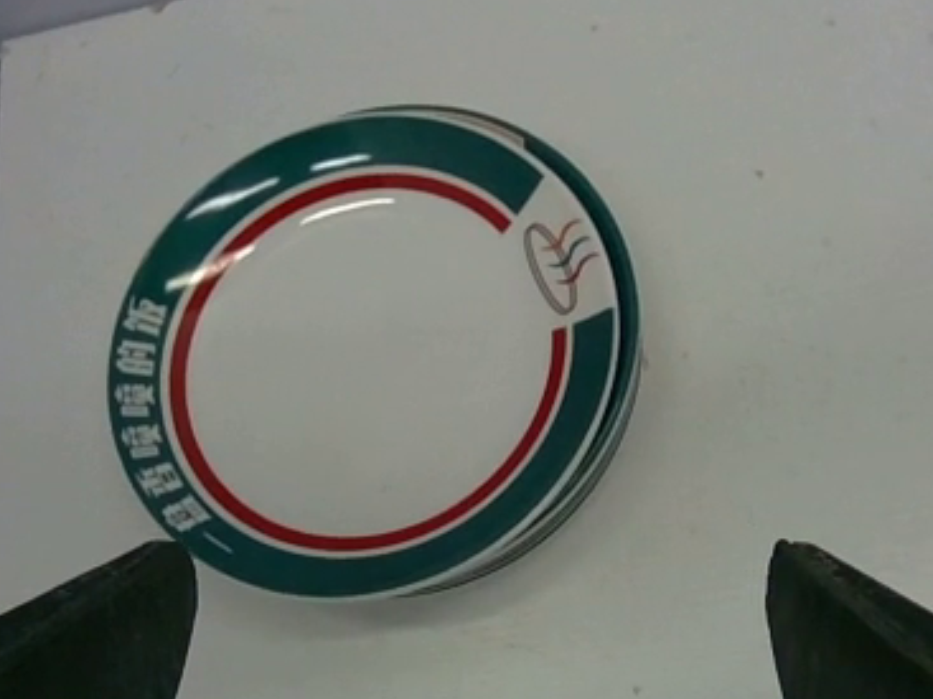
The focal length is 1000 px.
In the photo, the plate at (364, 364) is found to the left of the gripper.
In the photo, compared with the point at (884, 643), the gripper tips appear higher.
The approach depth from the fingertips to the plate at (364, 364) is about 0.211m.
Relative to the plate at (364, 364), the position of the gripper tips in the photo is lower.
